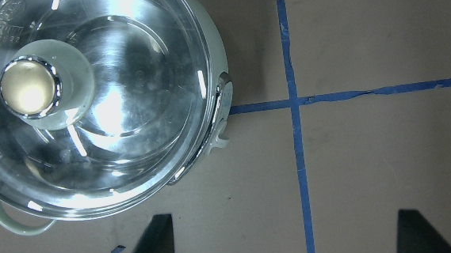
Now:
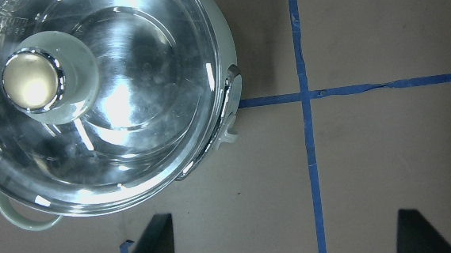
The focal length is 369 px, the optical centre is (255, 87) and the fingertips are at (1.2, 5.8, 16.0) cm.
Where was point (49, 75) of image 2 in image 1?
[46, 81]
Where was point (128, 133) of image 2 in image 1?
[120, 139]
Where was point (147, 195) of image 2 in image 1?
[138, 200]
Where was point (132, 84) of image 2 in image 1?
[126, 91]
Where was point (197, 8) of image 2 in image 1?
[190, 17]
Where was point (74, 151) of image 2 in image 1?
[67, 157]
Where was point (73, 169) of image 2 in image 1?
[67, 174]
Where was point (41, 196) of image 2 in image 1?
[34, 201]
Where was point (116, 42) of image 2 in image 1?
[109, 50]
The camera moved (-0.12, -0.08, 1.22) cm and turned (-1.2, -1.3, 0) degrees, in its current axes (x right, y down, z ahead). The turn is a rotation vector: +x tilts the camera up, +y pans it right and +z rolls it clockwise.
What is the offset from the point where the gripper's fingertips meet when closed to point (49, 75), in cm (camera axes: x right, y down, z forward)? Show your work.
Same point in image 1: (46, 81)
Lens distortion: small
Without the rotation = (46, 81) rotated by (1.2, 1.3, 0) degrees = (57, 73)
Shift in x = 57 - 49 = 8 px, too small to triangulate
Depth by eye ≈ 24.5 cm
Right of the camera = (x - centre x) × depth / focal length = (49 - 255) × 24.5 / 369 = -13.7 cm
Down from the camera = (y - centre y) × depth / focal length = (75 - 87) × 24.5 / 369 = -0.8 cm
Offset = (right, down, depth) - fingertips = (-13.7, -0.8, 24.5) - (1.2, 5.8, 16.0) = (-14.9, -6.6, 8.5) cm
Between the fingers? no
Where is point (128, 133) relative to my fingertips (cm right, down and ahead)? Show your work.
Same point in image 1: (120, 139)
Lens distortion: small
Without the rotation = (120, 139) rotated by (1.2, 1.3, 0) degrees = (130, 131)
Shift in x = 130 - 128 = 2 px, too small to triangulate
Depth by eye ≈ 34.4 cm
Right of the camera = (x - centre x) × depth / focal length = (128 - 255) × 34.4 / 369 = -11.8 cm
Down from the camera = (y - centre y) × depth / focal length = (133 - 87) × 34.4 / 369 = 4.3 cm
Offset = (right, down, depth) - fingertips = (-11.8, 4.3, 34.4) - (1.2, 5.8, 16.0) = (-13.0, -1.5, 18.4) cm
Between the fingers? no
